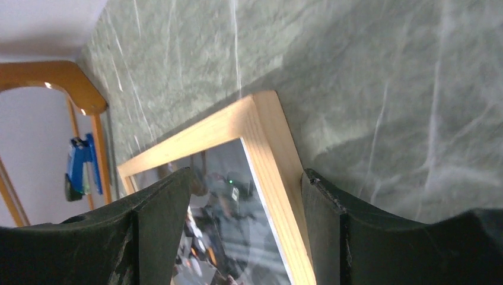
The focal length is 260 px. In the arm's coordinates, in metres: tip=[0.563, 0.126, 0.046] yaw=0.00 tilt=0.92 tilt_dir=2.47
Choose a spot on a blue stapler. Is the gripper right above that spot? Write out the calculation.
Blue stapler: at (82, 149)
Where the gripper would land: (258, 168)
Error right in the picture ≈ -0.410 m
Error up in the picture ≈ -0.099 m (measured in the arm's xy plane; from this camera angle, the point appears above the landing spot)
Picture right, in the arm's axes = (cos(yaw), sin(yaw)) = (cos(0.00), sin(0.00)) = (1.000, 0.000)
Picture up, in the arm's axes = (-sin(yaw), cos(yaw)) = (0.000, 1.000)
Move = error right · picture right + error up · picture up = -0.410 · (1.000, 0.000) + (-0.099) · (0.000, 1.000) = (-0.410, -0.099) m
Goal = tip + move = (0.563, 0.126) + (-0.410, -0.099) = (0.153, 0.027) m
Distance to move = √((-0.410)² + (-0.099)²) = 0.422 m
Lined up (within 0.02 m)? 0.422 ≥ 0.02, so no
